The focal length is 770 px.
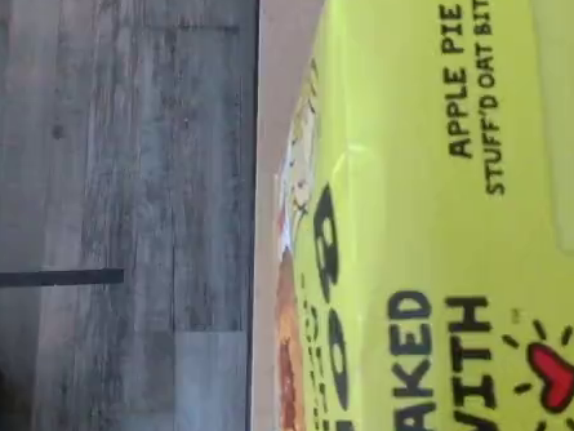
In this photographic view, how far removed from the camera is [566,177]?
0.427 feet

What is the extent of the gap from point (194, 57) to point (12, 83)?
24.8 centimetres

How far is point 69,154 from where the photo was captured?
1034 mm

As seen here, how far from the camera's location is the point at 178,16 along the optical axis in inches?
42.80

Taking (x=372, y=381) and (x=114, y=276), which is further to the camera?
(x=114, y=276)

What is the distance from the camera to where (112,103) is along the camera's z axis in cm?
105.3

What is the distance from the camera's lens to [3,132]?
1.038m

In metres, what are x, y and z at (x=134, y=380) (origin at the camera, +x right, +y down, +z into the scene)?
(-0.189, 0.204, 0.967)

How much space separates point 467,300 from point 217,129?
943 mm

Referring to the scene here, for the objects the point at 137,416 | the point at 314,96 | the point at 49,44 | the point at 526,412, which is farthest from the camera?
the point at 49,44

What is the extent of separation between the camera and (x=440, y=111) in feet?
0.432

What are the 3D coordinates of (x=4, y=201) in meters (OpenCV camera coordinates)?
(-0.369, -0.018, 1.015)

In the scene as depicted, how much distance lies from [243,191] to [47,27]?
0.359 meters

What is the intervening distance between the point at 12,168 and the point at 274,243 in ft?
2.778

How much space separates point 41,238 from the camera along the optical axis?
100.6cm

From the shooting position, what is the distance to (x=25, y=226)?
3.308 feet

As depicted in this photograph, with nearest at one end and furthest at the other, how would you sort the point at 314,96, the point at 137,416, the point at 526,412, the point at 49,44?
the point at 526,412 → the point at 314,96 → the point at 137,416 → the point at 49,44

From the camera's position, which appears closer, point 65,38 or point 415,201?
point 415,201

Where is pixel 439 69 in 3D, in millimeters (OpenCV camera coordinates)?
(26, -25, 133)

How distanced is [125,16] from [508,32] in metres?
1.015

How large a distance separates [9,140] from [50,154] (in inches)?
2.31

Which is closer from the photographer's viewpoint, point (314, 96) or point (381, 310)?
point (381, 310)

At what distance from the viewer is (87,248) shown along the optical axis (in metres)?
1.005
